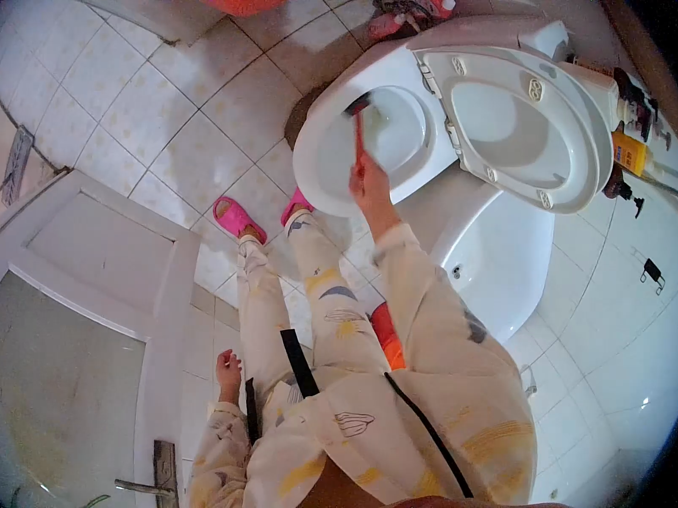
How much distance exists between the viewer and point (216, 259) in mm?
1067

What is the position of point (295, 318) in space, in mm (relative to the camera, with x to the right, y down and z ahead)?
(-212, 320, 1259)

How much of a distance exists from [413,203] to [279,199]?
524 millimetres

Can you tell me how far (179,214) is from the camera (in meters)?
0.870

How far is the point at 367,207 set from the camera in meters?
0.465

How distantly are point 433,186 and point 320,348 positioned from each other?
54.2 cm

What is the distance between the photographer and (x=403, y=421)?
8.29 inches

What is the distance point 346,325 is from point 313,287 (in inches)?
5.60

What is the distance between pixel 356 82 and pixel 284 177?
21.19 inches

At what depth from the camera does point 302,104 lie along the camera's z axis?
81.1 cm

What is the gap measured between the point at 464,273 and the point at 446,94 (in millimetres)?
1232

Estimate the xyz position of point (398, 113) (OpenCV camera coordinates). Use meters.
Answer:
(0.186, -0.414, 0.681)

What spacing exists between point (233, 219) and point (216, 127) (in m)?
0.372

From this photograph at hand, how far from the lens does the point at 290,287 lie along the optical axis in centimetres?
127.3

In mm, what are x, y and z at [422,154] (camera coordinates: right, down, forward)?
(246, -284, 689)

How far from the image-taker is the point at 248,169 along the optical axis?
901mm

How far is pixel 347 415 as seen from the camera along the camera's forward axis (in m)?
0.244

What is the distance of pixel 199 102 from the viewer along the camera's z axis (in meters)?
0.691

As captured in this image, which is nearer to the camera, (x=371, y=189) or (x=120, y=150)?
(x=371, y=189)
